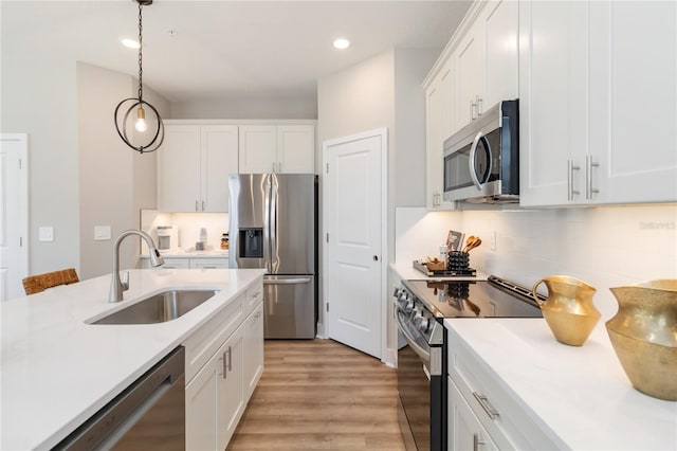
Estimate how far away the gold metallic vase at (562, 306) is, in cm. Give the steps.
Edge pixels: (566, 276), (566, 345)
True span ≈ 21.9 cm
Span in the image = 345 − 276 = 69 px
Focal length ≈ 340 px
Depth = focal length × true span ÷ span in the image = 340 × 21.9 ÷ 69 = 107.9 cm
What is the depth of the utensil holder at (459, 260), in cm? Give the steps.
Edge pixels: (447, 260), (469, 260)
True span ≈ 16.1 cm
Span in the image = 469 − 447 = 22 px
Depth = focal length × true span ÷ span in the image = 340 × 16.1 ÷ 22 = 248.8 cm
